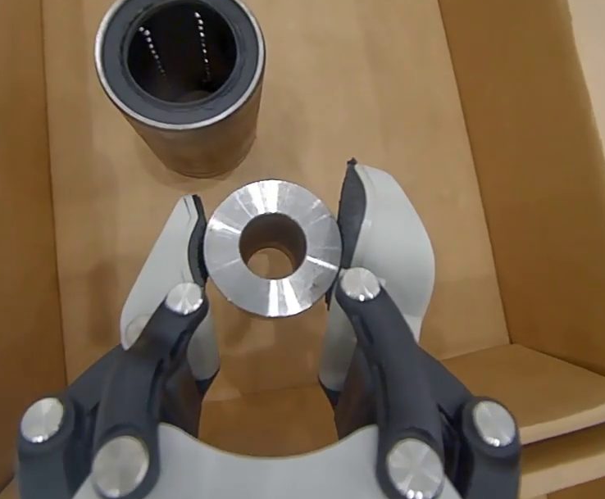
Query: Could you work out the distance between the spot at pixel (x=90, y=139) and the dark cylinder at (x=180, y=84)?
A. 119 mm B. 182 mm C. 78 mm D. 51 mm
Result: D.
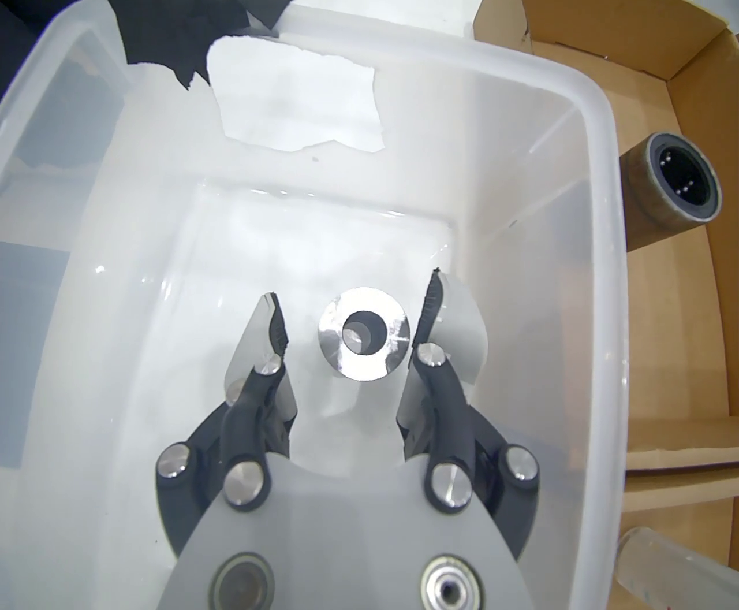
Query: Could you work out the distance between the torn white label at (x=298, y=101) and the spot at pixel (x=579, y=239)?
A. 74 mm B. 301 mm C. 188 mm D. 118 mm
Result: D.
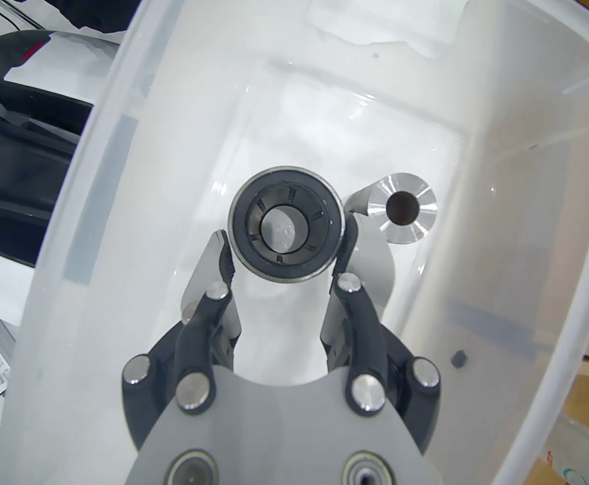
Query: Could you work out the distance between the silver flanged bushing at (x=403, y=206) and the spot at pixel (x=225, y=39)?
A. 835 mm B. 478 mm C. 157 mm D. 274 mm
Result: C.
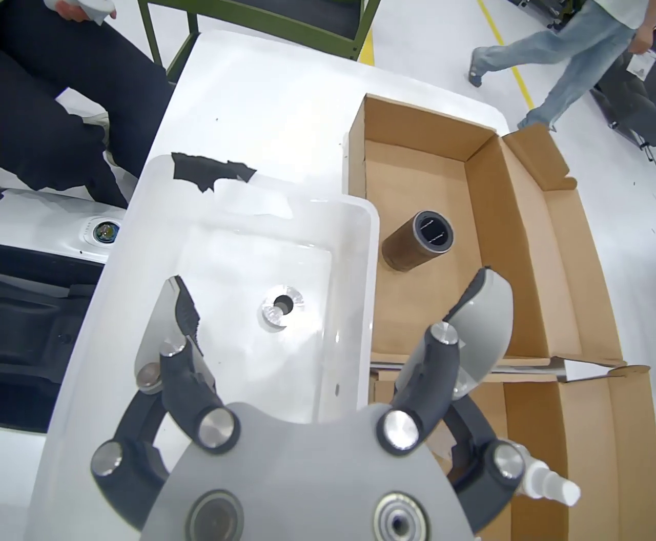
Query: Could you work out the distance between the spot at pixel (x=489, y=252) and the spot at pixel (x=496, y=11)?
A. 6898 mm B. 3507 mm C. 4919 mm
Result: B.
